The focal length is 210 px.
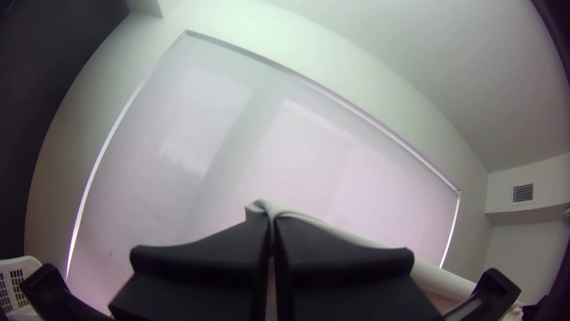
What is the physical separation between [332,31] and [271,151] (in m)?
0.70

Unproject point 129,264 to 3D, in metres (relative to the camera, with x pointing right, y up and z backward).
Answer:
(-0.580, -0.411, -0.616)

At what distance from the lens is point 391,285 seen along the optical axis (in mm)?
38

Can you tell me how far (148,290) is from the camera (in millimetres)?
35

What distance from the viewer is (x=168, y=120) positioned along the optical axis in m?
0.74

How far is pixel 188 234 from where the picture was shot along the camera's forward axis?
67.4cm

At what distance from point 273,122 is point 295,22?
0.59 m

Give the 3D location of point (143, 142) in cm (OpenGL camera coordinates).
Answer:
(-51.7, 9.0, -71.5)

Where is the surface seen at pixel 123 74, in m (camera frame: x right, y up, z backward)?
(-0.734, 0.447, -0.752)

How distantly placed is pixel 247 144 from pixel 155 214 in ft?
1.46

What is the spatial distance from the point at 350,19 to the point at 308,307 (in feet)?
3.46

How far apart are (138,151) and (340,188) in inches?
32.24

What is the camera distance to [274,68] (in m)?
0.81

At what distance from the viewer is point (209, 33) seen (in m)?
0.82

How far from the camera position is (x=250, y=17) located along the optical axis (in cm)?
84.8

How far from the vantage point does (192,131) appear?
2.425 ft

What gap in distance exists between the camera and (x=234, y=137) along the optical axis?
74.8 cm

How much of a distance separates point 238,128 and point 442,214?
3.573 feet
